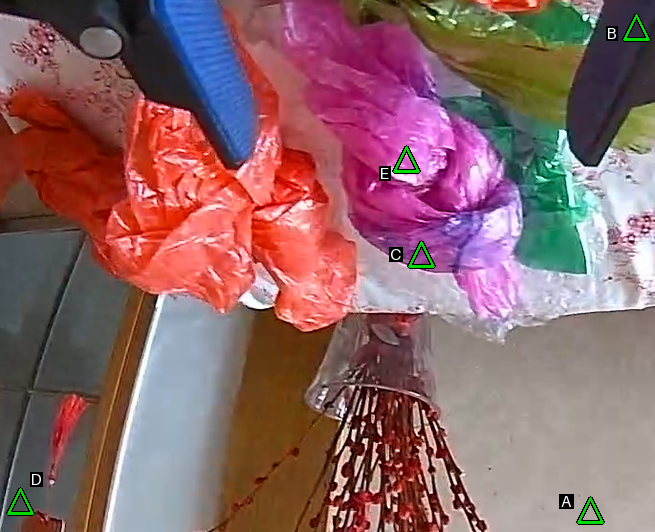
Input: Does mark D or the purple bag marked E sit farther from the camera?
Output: Mark D
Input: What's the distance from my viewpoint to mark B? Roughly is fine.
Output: Approximately 7 centimeters
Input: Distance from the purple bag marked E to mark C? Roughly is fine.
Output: Approximately 4 centimeters
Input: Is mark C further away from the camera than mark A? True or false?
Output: False
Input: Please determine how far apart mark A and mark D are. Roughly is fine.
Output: Approximately 123 centimeters
